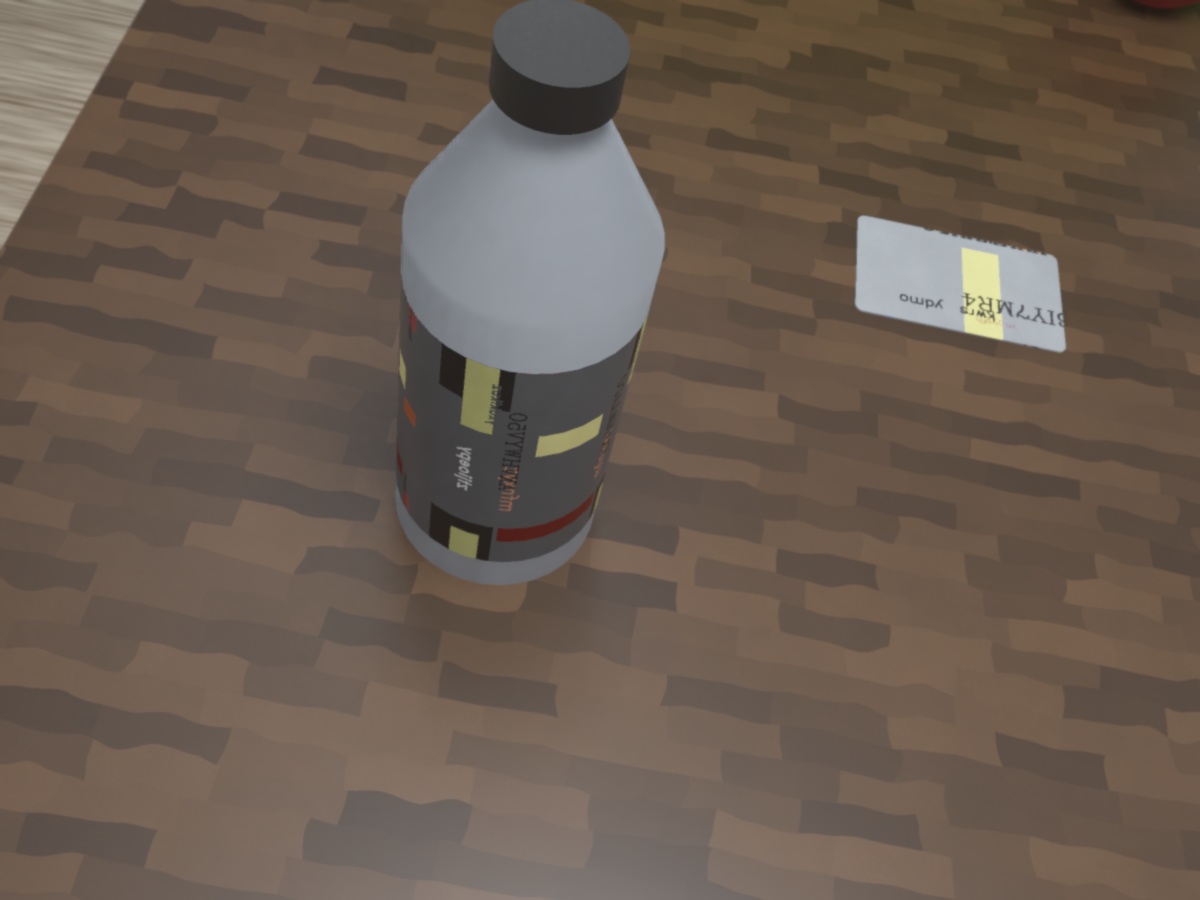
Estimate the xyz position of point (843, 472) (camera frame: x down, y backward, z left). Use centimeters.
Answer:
(0.8, -45.1, -8.7)

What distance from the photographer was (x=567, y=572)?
0.411 m

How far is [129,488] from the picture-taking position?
40.6cm

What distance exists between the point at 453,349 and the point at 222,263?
18.5cm

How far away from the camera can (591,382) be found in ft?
1.072

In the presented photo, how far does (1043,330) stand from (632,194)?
265 millimetres

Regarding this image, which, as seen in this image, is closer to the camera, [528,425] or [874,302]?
[528,425]

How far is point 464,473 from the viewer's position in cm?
35.6

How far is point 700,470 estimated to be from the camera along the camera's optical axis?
1.452 feet

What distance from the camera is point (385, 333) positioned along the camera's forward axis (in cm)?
45.7

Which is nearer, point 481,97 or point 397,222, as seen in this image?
point 397,222

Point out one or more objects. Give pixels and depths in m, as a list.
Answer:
- bottle [523,304]: 0.298 m

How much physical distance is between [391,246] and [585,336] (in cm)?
19.5

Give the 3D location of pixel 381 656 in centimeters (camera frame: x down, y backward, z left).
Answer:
(6.3, -38.5, 6.7)

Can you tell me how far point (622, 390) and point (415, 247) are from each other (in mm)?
74

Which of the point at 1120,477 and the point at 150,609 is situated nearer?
the point at 150,609

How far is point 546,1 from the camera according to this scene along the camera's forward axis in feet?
0.922

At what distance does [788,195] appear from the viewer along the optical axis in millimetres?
530
